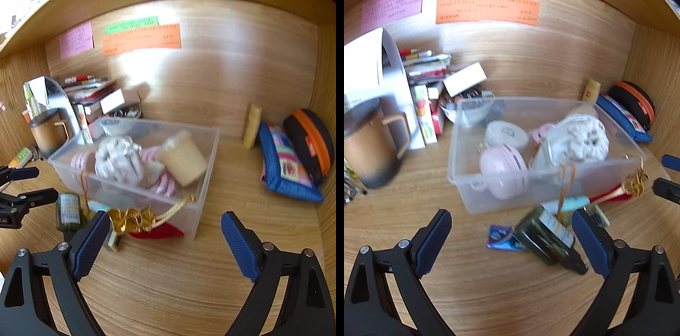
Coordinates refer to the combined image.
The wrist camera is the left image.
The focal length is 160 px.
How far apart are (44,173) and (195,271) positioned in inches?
14.91

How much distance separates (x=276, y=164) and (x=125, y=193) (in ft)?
0.732

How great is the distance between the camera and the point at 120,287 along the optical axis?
5.63 inches

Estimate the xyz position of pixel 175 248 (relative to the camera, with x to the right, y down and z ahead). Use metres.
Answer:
(0.009, 0.101, 0.184)

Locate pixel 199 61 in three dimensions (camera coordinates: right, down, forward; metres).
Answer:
(0.070, -0.232, 0.287)

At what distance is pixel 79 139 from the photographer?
0.913 ft

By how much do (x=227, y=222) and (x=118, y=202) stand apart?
15.2cm

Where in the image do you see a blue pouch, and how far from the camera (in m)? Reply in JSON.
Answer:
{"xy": [285, 165], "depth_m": 0.201}

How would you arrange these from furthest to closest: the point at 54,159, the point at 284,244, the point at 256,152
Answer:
the point at 256,152
the point at 54,159
the point at 284,244

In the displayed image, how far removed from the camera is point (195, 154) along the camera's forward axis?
8.75 inches

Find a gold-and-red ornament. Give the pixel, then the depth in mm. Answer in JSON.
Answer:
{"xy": [136, 220], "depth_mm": 136}

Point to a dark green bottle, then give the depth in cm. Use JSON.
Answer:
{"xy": [67, 211], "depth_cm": 17.7}

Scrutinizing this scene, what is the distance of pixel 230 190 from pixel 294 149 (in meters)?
0.148

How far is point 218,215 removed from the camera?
0.218 m

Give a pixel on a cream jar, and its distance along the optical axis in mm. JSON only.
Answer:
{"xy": [182, 160], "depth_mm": 217}

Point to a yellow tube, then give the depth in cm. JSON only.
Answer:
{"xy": [252, 127], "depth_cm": 29.5}

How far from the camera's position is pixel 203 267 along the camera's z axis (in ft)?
0.532

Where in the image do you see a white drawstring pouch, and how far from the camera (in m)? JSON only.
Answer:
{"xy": [117, 160], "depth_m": 0.171}

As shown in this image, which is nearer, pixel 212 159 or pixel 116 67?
pixel 212 159

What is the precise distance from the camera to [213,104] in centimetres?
34.3

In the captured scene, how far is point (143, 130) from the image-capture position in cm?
30.7

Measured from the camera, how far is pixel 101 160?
180 mm

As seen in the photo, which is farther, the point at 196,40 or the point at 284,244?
the point at 196,40
